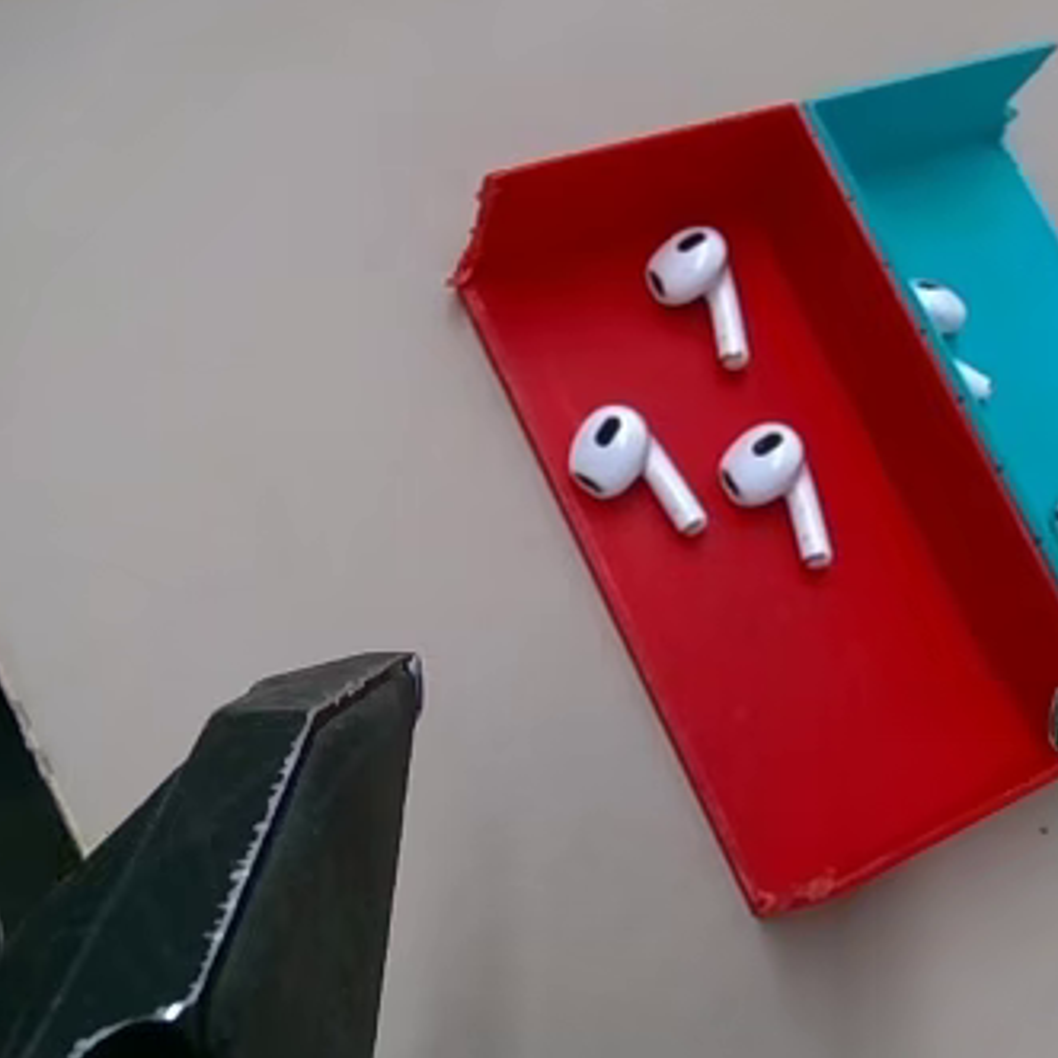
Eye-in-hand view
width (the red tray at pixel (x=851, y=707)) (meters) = 0.081
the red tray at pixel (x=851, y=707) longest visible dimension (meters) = 0.153
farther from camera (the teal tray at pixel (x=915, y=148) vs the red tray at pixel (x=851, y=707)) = teal tray
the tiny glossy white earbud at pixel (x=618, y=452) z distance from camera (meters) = 0.248
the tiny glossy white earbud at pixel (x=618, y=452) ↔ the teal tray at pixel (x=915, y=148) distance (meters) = 0.122
